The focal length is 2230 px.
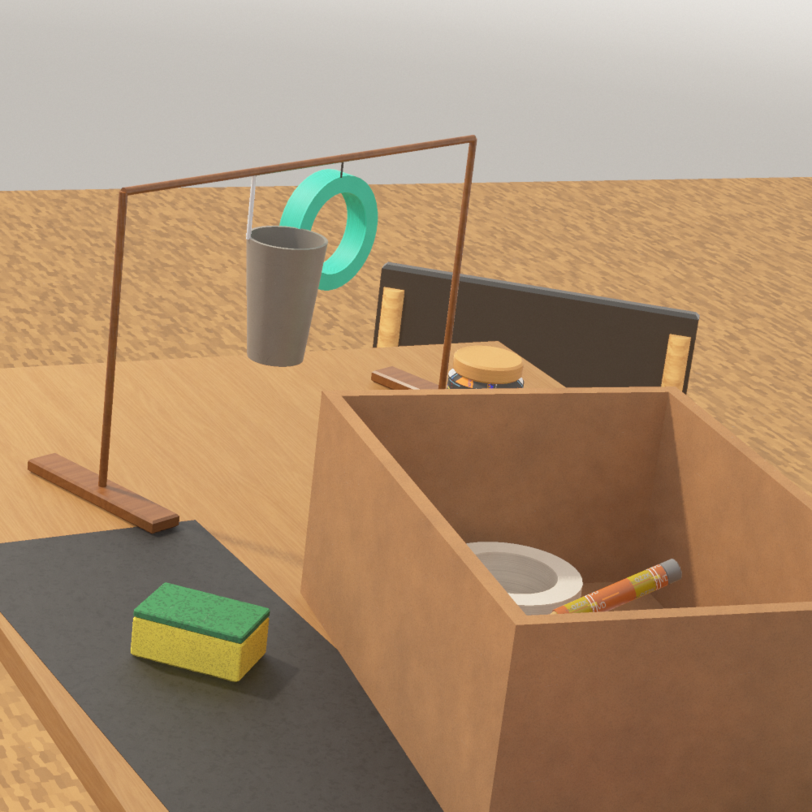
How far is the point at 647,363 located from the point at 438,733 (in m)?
1.493

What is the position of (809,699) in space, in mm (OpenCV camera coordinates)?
(261, 190, 1441)

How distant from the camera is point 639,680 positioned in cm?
139.1

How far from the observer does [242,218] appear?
6193 millimetres

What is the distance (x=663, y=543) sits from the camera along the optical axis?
179.5 cm

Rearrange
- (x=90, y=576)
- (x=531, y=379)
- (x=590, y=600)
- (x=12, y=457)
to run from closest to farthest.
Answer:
(x=590, y=600)
(x=90, y=576)
(x=12, y=457)
(x=531, y=379)

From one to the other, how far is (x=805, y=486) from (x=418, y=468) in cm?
311.5

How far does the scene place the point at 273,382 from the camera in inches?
86.74

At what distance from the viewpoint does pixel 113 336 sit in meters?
1.828

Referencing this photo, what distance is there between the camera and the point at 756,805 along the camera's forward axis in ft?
4.787

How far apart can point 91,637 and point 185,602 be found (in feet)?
0.251

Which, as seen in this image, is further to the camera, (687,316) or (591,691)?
(687,316)

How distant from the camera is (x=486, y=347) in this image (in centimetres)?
199.3

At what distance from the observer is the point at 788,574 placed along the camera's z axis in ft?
5.280

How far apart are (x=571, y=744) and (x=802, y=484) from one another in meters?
3.432

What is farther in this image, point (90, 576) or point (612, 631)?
point (90, 576)

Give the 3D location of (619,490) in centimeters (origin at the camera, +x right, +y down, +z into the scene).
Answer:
(17.3, 6.8, 180.2)
